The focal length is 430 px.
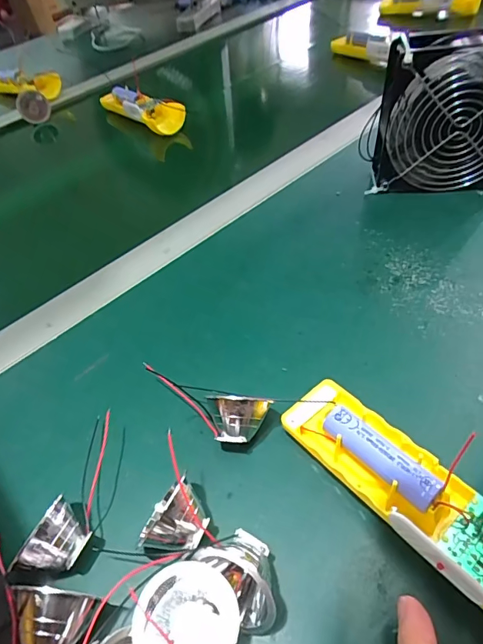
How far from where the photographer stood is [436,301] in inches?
12.87

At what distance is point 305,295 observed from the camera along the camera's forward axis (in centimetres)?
34.1

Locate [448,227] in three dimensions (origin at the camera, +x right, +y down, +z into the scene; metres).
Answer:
(0.180, -0.082, 0.382)

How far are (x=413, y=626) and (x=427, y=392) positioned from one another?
0.144 meters

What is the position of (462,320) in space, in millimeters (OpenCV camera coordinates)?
(159, -1, 313)

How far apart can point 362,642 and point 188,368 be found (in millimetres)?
185

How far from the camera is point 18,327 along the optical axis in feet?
1.140

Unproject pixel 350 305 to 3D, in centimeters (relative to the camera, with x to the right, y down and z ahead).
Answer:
(8.3, -1.2, 33.4)

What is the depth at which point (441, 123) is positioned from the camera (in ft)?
1.203

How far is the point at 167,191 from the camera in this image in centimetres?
114.5

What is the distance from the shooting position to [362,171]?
0.436 m

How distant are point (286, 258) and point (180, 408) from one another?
162 mm

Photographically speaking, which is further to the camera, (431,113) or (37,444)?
(431,113)

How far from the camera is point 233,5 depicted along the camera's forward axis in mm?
922

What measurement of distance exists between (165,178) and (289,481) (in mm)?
993

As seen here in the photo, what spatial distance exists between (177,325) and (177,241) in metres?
0.099

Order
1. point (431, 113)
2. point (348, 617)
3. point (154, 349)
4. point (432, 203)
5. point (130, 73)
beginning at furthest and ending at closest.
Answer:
point (130, 73), point (432, 203), point (431, 113), point (154, 349), point (348, 617)

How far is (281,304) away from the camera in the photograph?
1.112 ft

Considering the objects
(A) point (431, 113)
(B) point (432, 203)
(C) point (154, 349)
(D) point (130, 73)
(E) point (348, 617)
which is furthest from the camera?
(D) point (130, 73)

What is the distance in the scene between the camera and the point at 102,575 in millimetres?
224

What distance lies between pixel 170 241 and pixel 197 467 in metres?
0.215
